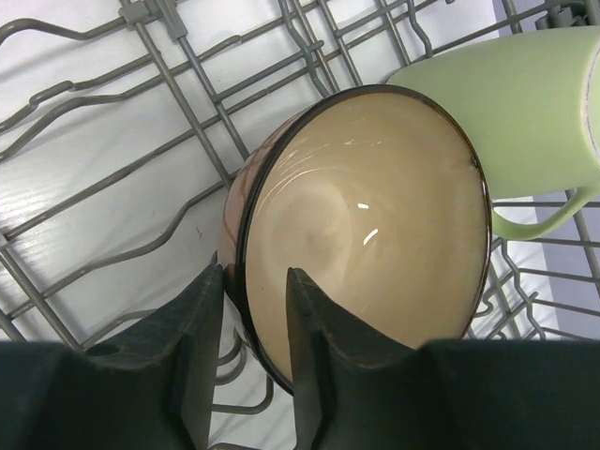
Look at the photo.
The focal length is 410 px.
more distant: the pale green mug at [543, 103] or the point at [496, 415]: The pale green mug at [543, 103].
more distant: the brown bowl at [374, 206] or the point at [556, 372]: The brown bowl at [374, 206].
more distant: the point at [73, 136] or the point at [397, 273]: The point at [397, 273].
more distant: the point at [237, 243] or the point at [131, 237]: The point at [131, 237].
the point at [176, 141] z-depth: 19.2cm.
